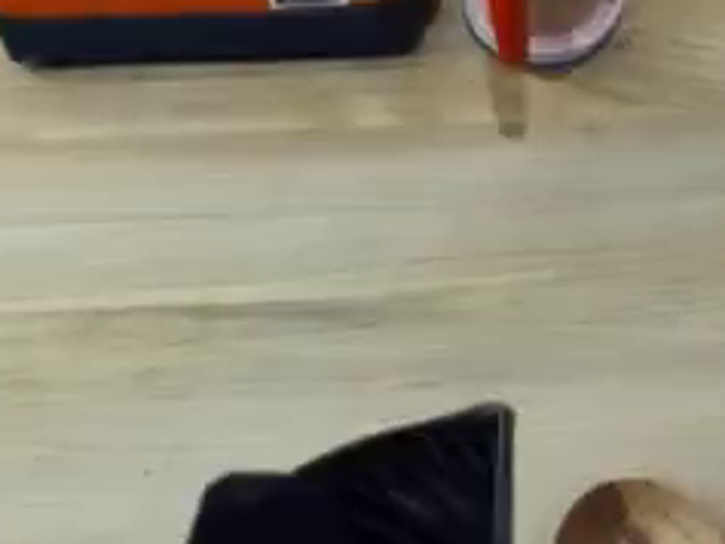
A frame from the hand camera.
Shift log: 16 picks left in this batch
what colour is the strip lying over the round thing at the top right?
red
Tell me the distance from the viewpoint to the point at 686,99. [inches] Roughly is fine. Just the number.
22
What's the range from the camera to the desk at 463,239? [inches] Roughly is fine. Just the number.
21
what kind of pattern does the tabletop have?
streaky wood grain
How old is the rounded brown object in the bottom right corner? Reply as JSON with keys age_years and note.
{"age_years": null, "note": "can't tell age from a photo"}
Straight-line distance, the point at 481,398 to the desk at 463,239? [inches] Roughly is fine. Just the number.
3
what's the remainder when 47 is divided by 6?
5
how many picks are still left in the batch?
There are 16 picks left in the batch.
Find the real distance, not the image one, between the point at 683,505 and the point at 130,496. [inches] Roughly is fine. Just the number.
9
